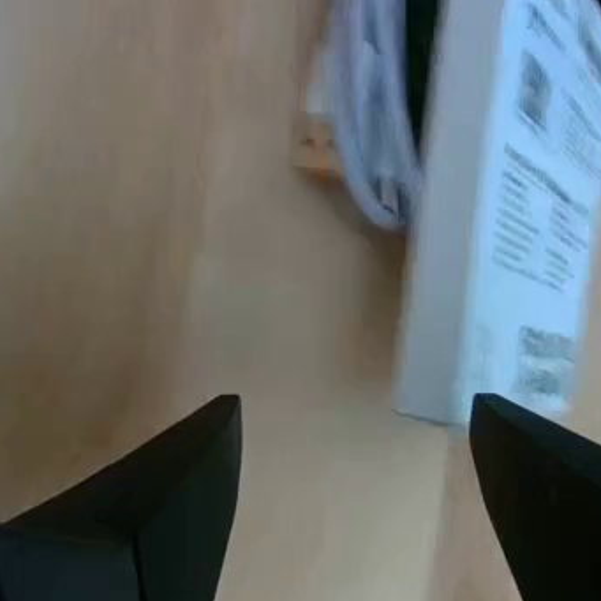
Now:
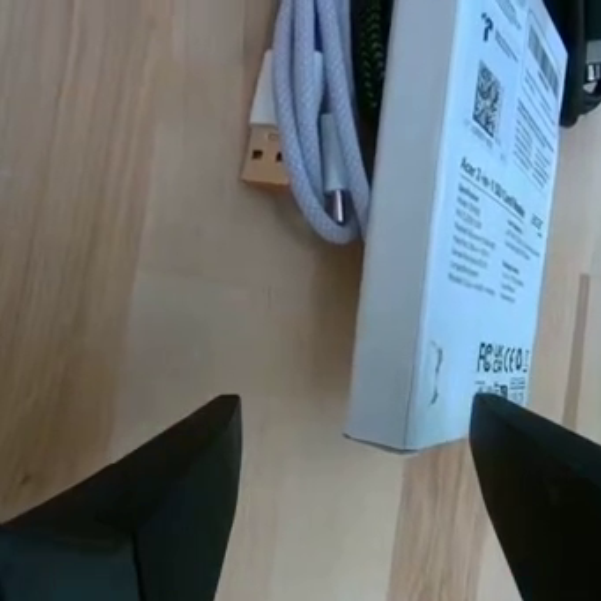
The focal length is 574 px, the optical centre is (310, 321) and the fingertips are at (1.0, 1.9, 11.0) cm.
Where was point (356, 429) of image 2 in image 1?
[405, 405]
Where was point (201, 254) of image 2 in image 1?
[255, 238]
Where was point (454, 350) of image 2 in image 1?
[498, 331]
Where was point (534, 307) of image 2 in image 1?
[580, 297]
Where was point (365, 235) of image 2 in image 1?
[413, 219]
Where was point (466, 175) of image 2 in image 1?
[511, 162]
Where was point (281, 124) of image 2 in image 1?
[333, 114]
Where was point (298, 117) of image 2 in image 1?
[350, 108]
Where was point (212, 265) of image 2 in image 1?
[265, 248]
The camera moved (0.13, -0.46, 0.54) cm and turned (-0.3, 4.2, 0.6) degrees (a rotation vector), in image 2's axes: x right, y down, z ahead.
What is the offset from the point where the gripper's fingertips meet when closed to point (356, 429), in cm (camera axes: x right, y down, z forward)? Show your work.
Match in image 1: (405, 405)
Lens distortion: small
Corrected for the turn = (405, 405) rotated by (0.3, -4.2, -0.6) degrees = (363, 400)
Shift in y = 400 - 429 = -29 px
Pixels from centre = 400 - 321 = 79 px
Depth = (focal length × move down - pixels from centre × move ahead) / shift = (574 × (-0.46) - 79 × 0.54) / (-29) = (-264.04 - 42.66) / (-29) = -306.7 / (-29) = 10.6 cm
Right of the camera = (x - centre x) × depth / focal length = (356 - 310) × 10.6 / 574 = 0.8 cm
Down from the camera = (y - centre y) × depth / focal length = (429 - 321) × 10.6 / 574 = 2.0 cm
Offset = (right, down, depth) - fingertips = (0.8, 2.0, 10.6) - (1.0, 1.9, 11.0) = (-0.2, 0.1, -0.4) cm
Between the fingers? yes
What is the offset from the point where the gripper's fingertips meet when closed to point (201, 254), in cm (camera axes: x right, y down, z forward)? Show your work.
Match in image 1: (255, 238)
Lens distortion: small
Corrected for the turn = (255, 238) rotated by (0.3, -4.2, -0.6) degrees = (211, 235)
Shift in y = 235 - 254 = -19 px
Pixels from centre = 235 - 321 = -86 px
Depth = (focal length × move down - pixels from centre × move ahead) / shift = (574 × (-0.46) - (-86) × 0.54) / (-19) = (-264.04 - (-46.44)) / (-19) = -217.6 / (-19) = 11.5 cm
Right of the camera = (x - centre x) × depth / focal length = (201 - 310) × 11.5 / 574 = -2.2 cm
Down from the camera = (y - centre y) × depth / focal length = (254 - 321) × 11.5 / 574 = -1.3 cm
Offset = (right, down, depth) - fingertips = (-2.2, -1.3, 11.5) - (1.0, 1.9, 11.0) = (-3.2, -3.2, 0.5) cm
Between the fingers? no
